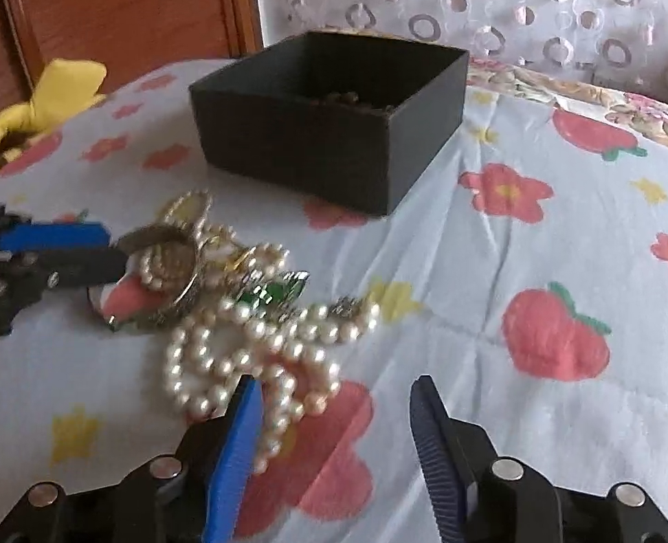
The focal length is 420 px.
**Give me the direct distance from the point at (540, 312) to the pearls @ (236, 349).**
Approximately 12.5 centimeters.

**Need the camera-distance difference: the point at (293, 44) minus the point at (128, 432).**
Looks like 14.3 centimeters.

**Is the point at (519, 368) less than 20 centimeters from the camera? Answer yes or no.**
Yes.

